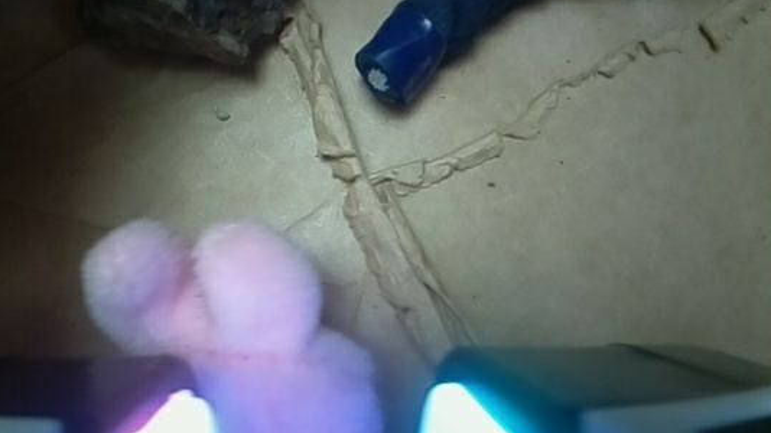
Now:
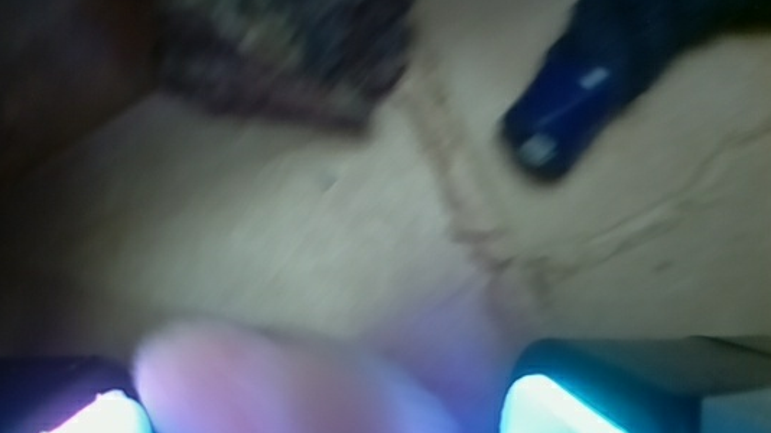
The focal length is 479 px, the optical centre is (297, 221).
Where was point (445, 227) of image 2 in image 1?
[315, 150]
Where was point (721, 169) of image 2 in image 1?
[545, 107]
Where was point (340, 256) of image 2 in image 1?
[231, 176]
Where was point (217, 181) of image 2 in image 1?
[134, 116]
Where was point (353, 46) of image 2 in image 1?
[231, 1]
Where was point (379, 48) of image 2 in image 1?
[257, 4]
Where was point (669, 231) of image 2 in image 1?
[497, 157]
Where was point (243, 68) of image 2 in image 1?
[142, 15]
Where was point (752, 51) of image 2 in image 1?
[584, 9]
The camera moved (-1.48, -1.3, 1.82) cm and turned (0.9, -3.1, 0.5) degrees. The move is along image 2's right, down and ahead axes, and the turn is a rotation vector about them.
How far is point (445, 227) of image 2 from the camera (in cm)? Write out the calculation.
Same point in image 1: (315, 150)
Lens distortion: small
Corrected for the turn = (315, 150) rotated by (-0.9, 3.1, -0.5) degrees = (340, 157)
Parallax in x = 340 - 445 = -105 px
Pixels from centre = 340 - 297 = 43 px
Depth = (focal length · move right - pixels from centre · move ahead) / parallax = (479 · (-1.48) - 43 · 1.82) / (-105) = (-708.92 - 78.26) / (-105) = -787.18 / (-105) = 7.5 cm
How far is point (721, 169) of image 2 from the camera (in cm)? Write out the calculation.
Same point in image 1: (545, 107)
Lens distortion: too large to triangulate
Estimated depth ≈ 7.1 cm
